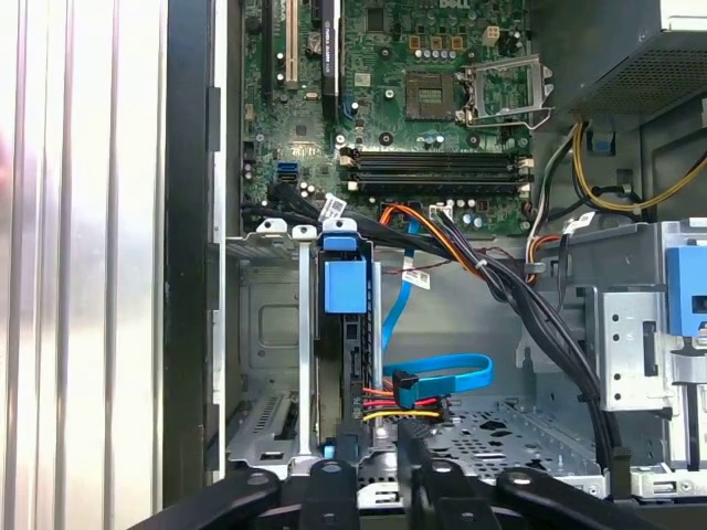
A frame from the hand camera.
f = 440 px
Operator: The surface at (510, 327) is how far from the surface at (305, 367)? Give it in mm. A rough figure will do.
Robot: Around 232 mm.
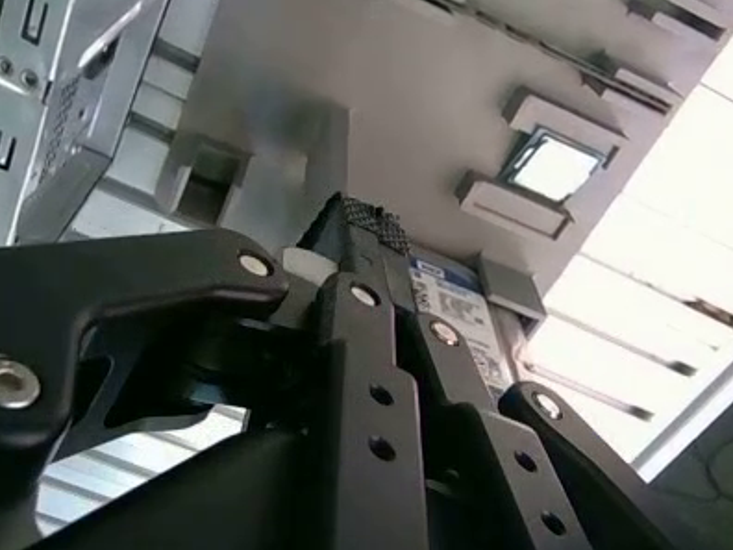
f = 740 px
Operator: The surface at (339, 412) is how far from the surface at (674, 45)? Give it in mm. A rough figure will do.
Robot: Around 317 mm.
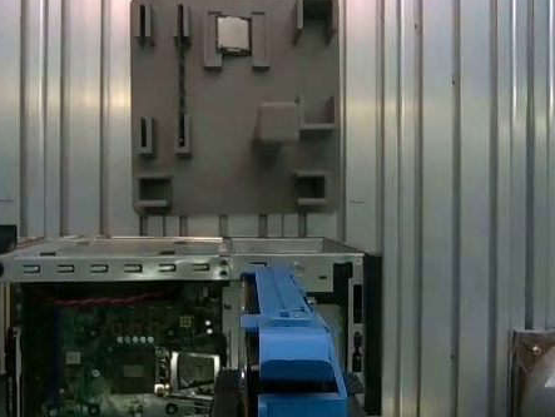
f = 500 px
Operator: The surface at (476, 343) is how far from the surface at (30, 160)? Give it in mm. A rough figure will do.
Robot: Around 491 mm.
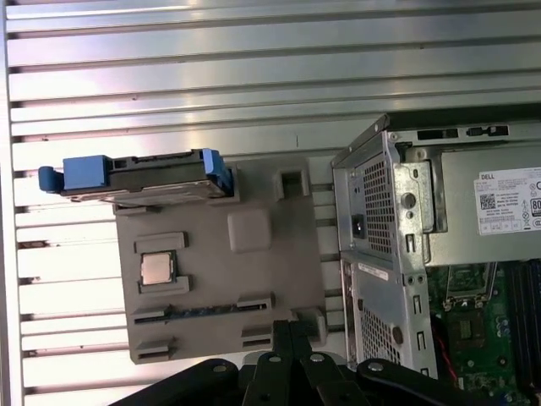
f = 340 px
Operator: The surface at (437, 177) is how far from the surface at (510, 315)? Give it in mm. A rough figure will do.
Robot: Around 253 mm.
